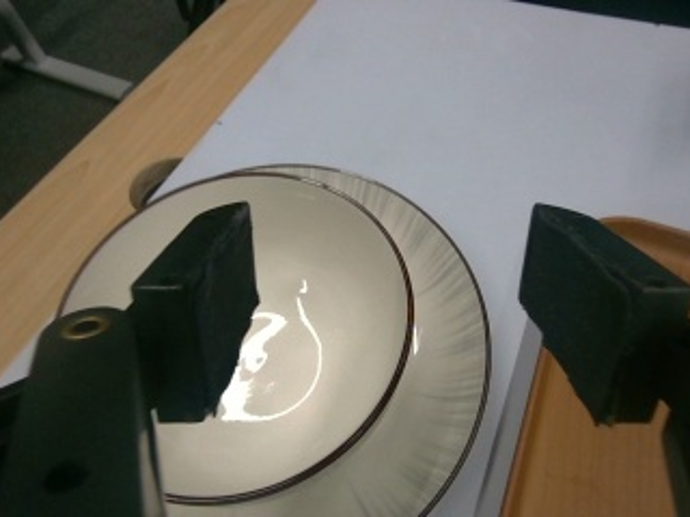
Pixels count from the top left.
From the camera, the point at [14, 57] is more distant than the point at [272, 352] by 52 inches.
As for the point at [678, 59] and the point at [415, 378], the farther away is the point at [678, 59].
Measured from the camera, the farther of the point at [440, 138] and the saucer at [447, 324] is the point at [440, 138].
